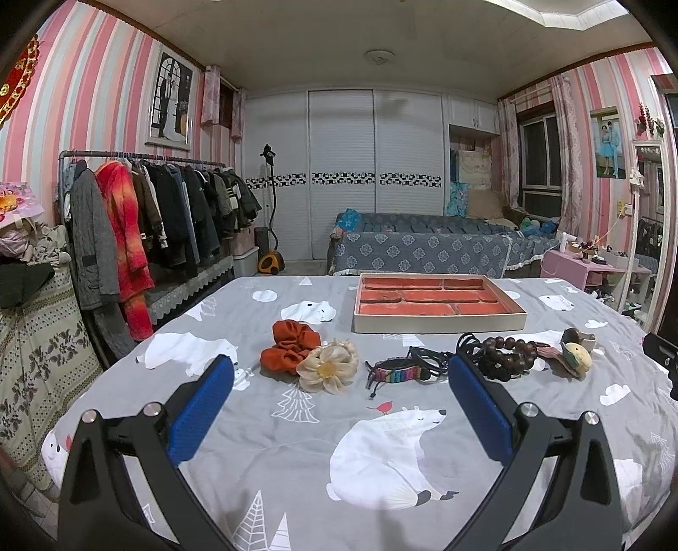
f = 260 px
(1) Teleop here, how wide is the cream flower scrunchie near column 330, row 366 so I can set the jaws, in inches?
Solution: Around 2.9 inches, I'd say.
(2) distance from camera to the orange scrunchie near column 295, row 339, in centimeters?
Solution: I'd estimate 36.0 centimeters.
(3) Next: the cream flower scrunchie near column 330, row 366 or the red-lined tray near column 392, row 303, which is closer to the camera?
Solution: The cream flower scrunchie is in front.
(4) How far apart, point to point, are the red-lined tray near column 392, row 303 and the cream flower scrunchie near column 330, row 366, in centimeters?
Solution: Estimated: 28.3 centimeters.
